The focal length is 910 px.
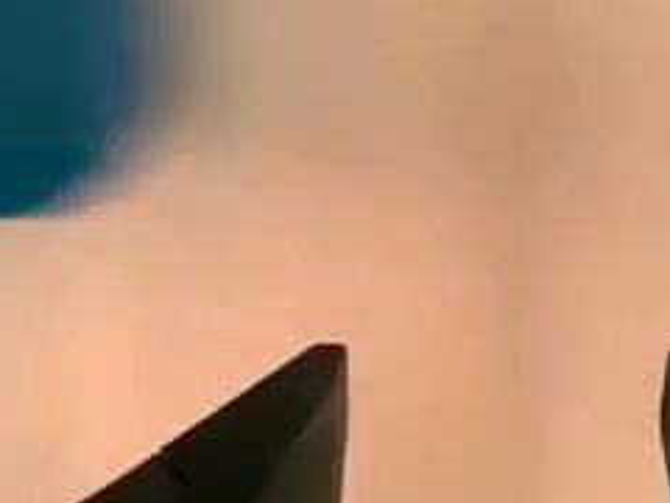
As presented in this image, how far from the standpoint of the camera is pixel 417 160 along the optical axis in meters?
0.254

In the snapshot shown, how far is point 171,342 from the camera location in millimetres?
271

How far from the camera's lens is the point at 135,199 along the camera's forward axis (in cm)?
26.3

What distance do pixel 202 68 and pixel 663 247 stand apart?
14.0 cm

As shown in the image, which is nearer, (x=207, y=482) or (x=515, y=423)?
(x=207, y=482)

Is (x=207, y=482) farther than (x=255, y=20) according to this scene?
No

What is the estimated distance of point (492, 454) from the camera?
0.887ft

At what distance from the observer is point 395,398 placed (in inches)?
10.60

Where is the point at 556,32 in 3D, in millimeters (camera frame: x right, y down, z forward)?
(61, -60, 243)

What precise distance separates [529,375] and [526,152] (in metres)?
0.066

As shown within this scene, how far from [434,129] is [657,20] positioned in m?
0.068

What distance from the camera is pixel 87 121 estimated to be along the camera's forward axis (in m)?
0.259

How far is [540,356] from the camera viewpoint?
0.263m

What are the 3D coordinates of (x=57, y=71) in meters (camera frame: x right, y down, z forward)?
(-0.076, -0.050, 0.257)

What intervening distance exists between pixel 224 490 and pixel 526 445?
8.34 inches

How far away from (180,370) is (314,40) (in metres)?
0.104

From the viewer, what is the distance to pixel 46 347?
0.902 ft

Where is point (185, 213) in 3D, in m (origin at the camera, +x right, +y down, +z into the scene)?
(-0.042, -0.011, 0.263)

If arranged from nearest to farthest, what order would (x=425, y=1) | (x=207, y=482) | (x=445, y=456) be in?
(x=207, y=482) → (x=425, y=1) → (x=445, y=456)

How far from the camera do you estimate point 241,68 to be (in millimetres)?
252

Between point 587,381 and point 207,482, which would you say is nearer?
point 207,482

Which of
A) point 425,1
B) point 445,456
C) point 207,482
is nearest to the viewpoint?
point 207,482

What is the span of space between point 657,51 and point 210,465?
0.675ft
